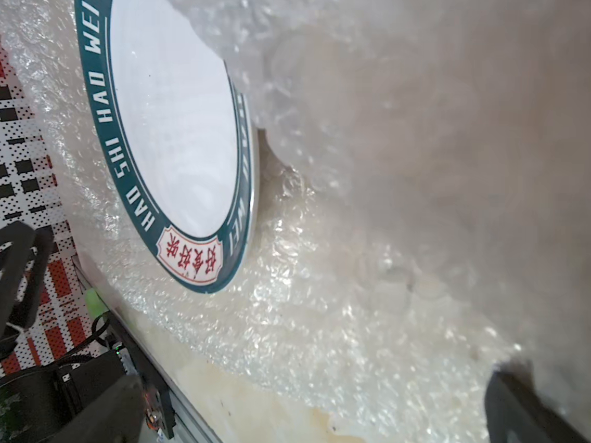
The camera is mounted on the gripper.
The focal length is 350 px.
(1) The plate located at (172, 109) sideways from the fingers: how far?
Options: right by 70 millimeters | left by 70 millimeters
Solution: left by 70 millimeters
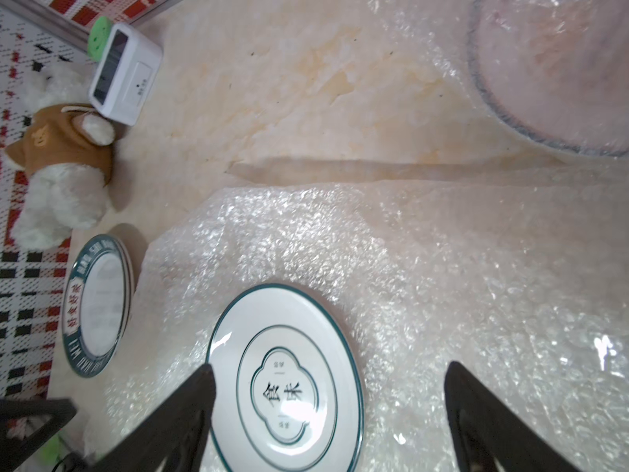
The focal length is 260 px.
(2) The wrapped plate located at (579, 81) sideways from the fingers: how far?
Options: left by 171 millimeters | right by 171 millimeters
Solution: right by 171 millimeters
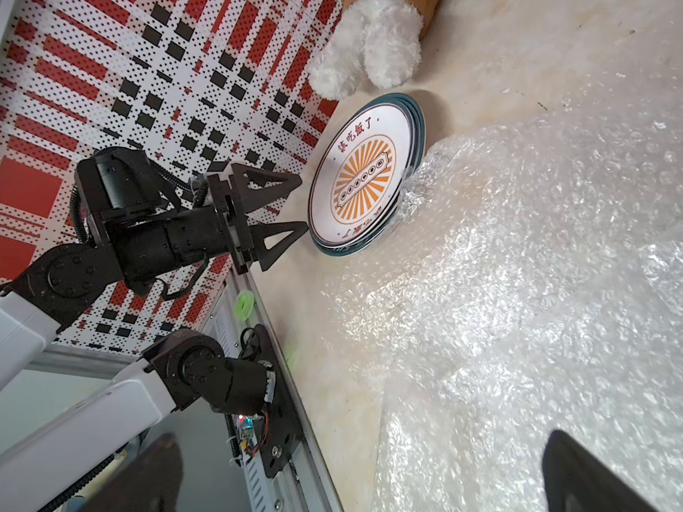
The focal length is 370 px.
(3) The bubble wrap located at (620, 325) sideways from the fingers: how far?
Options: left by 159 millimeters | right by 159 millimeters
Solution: right by 159 millimeters
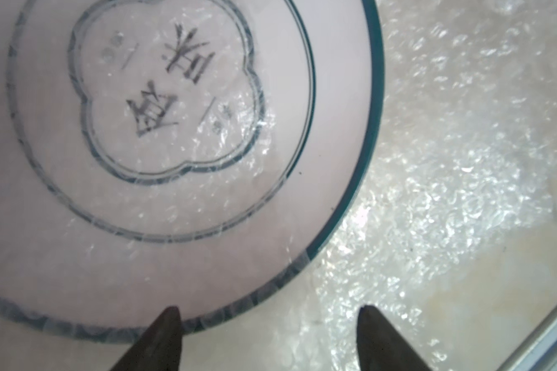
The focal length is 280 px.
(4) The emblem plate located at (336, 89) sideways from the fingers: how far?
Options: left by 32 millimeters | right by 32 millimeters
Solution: right by 32 millimeters
